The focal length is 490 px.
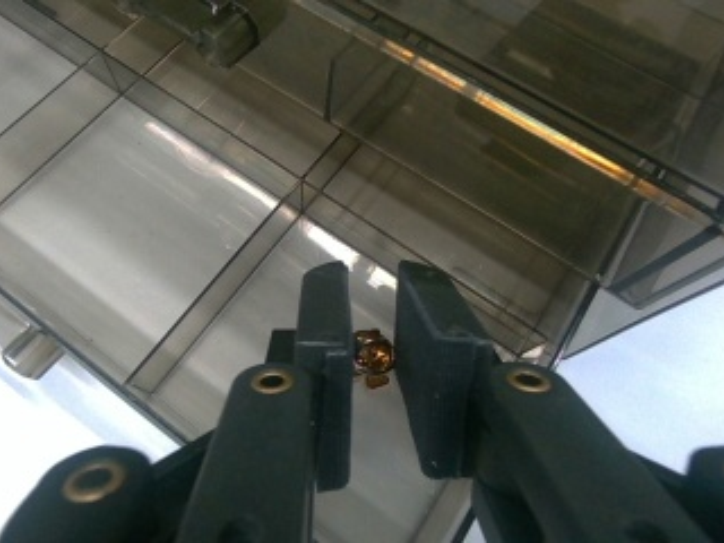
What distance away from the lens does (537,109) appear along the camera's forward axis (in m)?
0.084

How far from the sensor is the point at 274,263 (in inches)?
5.40

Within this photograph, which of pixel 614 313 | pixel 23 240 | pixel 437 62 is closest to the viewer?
pixel 437 62

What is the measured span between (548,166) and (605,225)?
0.62 inches

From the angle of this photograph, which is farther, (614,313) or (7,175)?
(7,175)

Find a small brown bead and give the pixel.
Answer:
(374, 351)

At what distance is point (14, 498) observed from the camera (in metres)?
0.107

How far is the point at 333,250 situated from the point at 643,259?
76 millimetres

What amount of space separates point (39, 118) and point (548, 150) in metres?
0.147

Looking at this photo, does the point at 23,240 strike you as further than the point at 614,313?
Yes

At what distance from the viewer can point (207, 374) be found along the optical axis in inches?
4.89

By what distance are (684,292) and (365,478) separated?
0.079 metres

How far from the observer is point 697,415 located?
0.138 m

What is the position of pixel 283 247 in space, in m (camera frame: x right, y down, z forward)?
(-0.022, -0.007, 0.139)

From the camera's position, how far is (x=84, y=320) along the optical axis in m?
0.125

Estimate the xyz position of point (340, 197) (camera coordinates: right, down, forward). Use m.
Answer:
(-0.007, -0.022, 0.146)

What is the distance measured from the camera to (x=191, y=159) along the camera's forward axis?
14.5 centimetres

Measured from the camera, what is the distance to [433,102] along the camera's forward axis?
9.4cm
